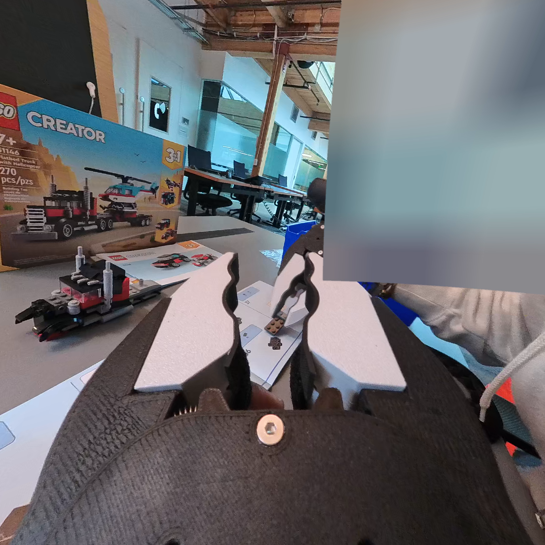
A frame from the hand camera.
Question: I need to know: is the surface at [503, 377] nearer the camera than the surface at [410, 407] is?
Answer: nope

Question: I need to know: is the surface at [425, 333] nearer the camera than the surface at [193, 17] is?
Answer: yep

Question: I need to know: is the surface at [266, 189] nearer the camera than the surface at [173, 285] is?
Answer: nope

